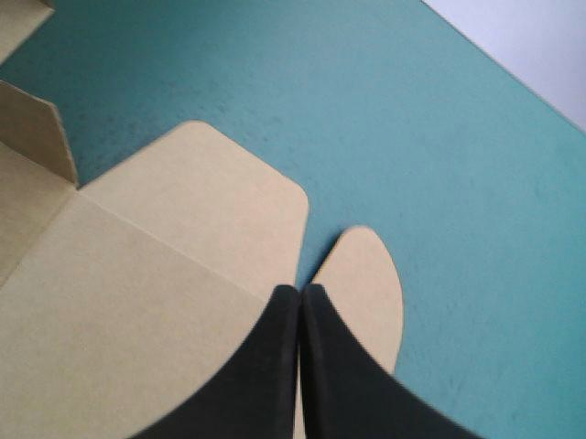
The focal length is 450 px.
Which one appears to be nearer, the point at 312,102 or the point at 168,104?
the point at 168,104

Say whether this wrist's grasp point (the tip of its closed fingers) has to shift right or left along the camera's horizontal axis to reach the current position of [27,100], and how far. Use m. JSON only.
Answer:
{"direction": "left", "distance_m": 0.140}

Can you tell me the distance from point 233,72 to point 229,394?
344 millimetres

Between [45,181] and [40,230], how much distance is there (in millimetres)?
35

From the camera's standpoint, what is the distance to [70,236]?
1.047ft

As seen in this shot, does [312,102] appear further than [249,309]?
Yes

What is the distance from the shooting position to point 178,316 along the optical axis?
33.2 centimetres

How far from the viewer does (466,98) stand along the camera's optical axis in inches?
18.10

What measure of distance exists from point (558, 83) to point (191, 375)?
485 mm

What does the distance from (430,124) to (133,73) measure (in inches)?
10.73

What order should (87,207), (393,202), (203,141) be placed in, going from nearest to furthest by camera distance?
(87,207) → (203,141) → (393,202)

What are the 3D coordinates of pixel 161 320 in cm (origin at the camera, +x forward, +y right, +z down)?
(32.8, -9.4, 8.8)

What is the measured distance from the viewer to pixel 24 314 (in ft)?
0.99

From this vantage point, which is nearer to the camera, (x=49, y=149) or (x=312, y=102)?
(x=49, y=149)

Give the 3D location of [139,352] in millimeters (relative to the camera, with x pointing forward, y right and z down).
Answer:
(319, -107, 108)

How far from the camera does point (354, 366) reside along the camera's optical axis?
8.0cm

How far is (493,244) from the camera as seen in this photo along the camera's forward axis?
1.418 ft

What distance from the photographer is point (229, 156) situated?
36.8cm

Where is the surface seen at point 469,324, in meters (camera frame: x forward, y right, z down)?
(0.406, 0.158, 0.113)

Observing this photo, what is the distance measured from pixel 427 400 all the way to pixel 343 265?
131mm

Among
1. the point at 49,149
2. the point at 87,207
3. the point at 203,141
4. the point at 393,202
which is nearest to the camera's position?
the point at 49,149

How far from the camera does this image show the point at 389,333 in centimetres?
38.1

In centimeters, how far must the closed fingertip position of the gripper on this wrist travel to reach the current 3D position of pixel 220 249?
23.6

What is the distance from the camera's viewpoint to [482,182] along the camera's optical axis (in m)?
0.44

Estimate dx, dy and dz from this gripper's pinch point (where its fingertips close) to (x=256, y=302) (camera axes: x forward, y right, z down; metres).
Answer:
(0.229, -0.029, 0.049)

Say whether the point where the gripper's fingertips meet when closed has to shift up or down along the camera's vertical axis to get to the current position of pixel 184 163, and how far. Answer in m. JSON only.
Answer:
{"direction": "up", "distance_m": 0.060}

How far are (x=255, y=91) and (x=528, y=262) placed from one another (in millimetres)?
307
